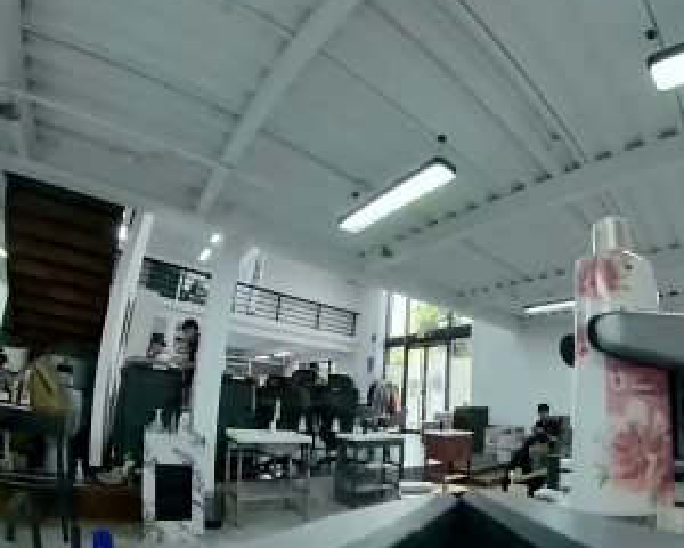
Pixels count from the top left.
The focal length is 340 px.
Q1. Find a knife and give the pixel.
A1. not in this picture

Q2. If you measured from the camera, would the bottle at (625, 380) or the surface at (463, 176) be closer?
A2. the bottle at (625, 380)

